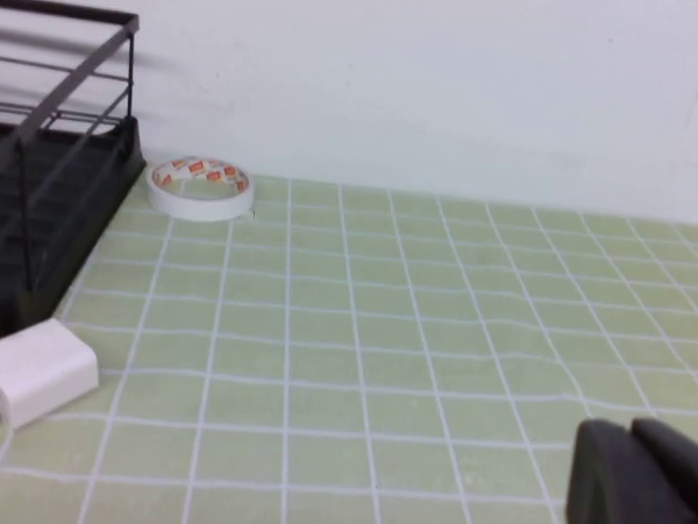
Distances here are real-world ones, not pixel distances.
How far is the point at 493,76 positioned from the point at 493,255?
0.169 m

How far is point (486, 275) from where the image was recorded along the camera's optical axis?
58.7 cm

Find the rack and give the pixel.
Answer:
[44, 197]

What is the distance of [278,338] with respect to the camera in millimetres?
475

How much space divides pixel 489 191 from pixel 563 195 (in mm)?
76

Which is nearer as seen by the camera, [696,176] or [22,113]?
[22,113]

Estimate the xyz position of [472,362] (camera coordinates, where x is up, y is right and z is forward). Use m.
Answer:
(-0.070, 0.085, 0.486)

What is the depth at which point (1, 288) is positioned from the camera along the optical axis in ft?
1.381

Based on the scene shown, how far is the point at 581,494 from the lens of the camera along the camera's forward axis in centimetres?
11.2

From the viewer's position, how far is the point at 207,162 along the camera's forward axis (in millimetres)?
657

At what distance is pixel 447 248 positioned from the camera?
615mm

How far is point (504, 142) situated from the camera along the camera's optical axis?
688 mm

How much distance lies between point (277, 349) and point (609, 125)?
16.32 inches

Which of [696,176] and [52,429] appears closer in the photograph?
[52,429]

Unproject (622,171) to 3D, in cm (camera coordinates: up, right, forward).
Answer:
(8.9, 27.2, 71.1)

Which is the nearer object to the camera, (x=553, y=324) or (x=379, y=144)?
(x=553, y=324)

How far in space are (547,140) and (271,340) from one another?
14.48 inches

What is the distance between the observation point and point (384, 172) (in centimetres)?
69.6
